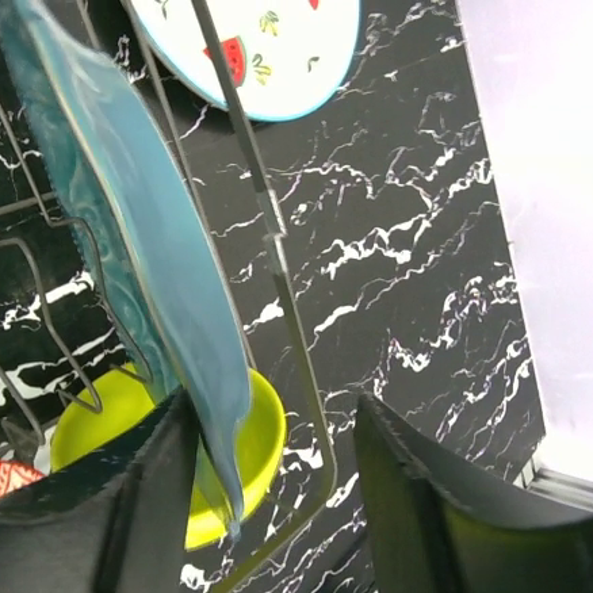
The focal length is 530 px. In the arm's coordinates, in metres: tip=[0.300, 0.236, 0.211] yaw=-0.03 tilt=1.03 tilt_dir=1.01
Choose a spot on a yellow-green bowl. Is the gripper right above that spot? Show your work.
Yellow-green bowl: at (83, 432)
Spot straight below the gripper: (58, 356)
Offset right in the picture ~ -0.004 m
Offset up in the picture ~ -0.034 m
Picture right, in the arm's axes = (cos(yaw), sin(yaw)) = (cos(-0.03), sin(-0.03)) = (1.000, -0.030)
Picture up, in the arm's axes = (-sin(yaw), cos(yaw)) = (0.030, 1.000)
Move = offset right * picture right + offset up * picture up = -0.004 * (1.000, -0.030) + (-0.034) * (0.030, 1.000) = (-0.005, -0.034) m
Target = tip + move = (0.300, 0.236) + (-0.005, -0.034) = (0.295, 0.202) m
Length of the move = sqrt((-0.005)**2 + (-0.034)**2) = 0.034 m
Lined up (within 0.02 m)? 0.034 >= 0.02, so no
